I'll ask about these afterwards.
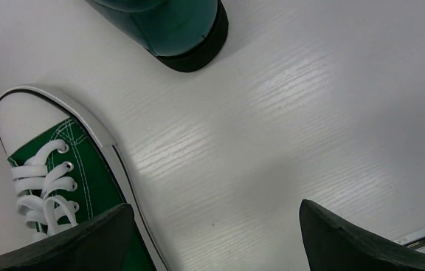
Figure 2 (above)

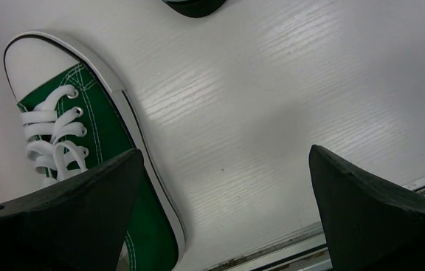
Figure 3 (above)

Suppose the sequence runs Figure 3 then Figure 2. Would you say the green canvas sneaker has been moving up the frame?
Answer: No
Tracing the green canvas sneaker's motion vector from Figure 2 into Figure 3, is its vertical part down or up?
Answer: Up
